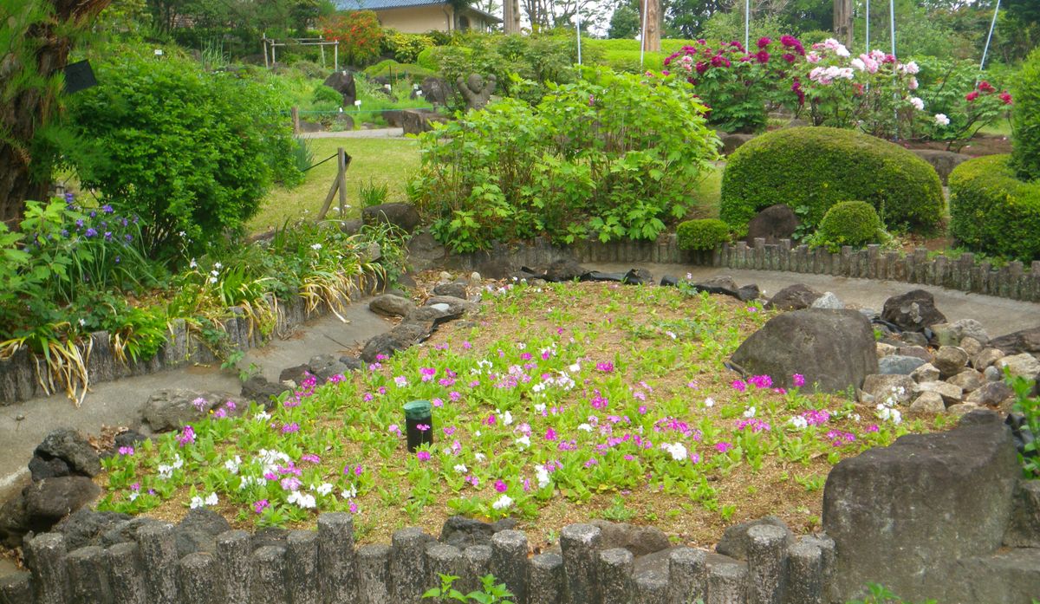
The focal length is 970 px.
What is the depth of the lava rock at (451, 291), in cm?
898.4
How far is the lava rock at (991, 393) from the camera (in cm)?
557.0
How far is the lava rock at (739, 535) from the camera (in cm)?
375.4
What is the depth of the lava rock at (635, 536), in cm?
384.0
